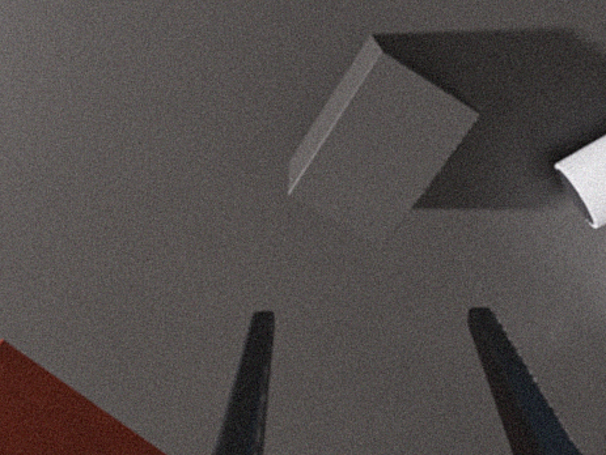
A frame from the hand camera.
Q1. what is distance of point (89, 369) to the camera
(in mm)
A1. 267 mm

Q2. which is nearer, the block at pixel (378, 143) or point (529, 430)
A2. Point (529, 430)

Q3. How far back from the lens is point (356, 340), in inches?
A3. 10 in

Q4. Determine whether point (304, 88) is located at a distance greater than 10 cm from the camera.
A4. Yes

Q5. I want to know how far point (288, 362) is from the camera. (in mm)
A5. 266 mm

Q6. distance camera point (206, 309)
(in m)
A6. 0.26 m

